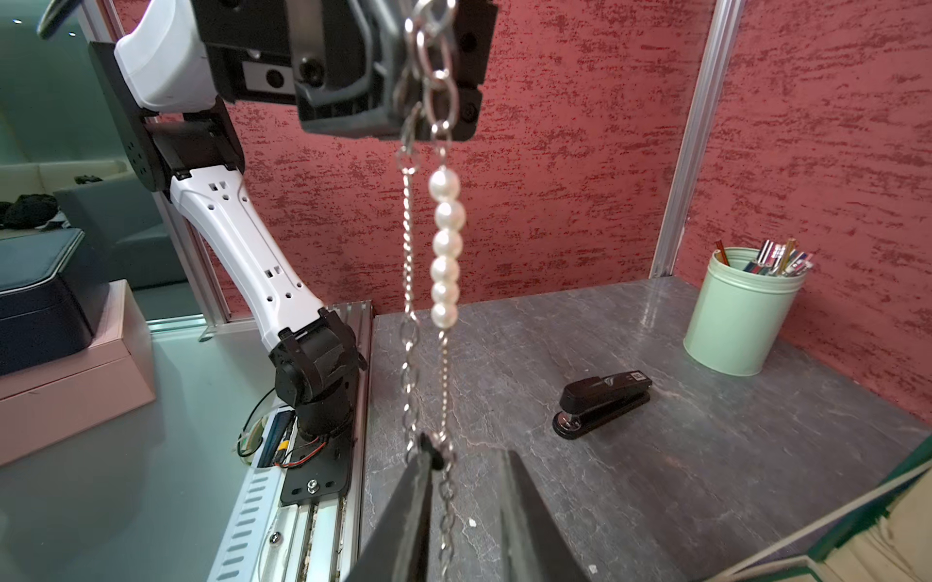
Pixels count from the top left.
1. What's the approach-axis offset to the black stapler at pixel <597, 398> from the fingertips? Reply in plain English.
Only counting the approach direction, the black stapler at pixel <597, 398> is forward of the fingertip plane by 9.5 inches.
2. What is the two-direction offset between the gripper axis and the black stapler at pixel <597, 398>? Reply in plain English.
The sideways and vertical offset from the gripper's axis to the black stapler at pixel <597, 398> is 6.6 inches right and 8.3 inches down.
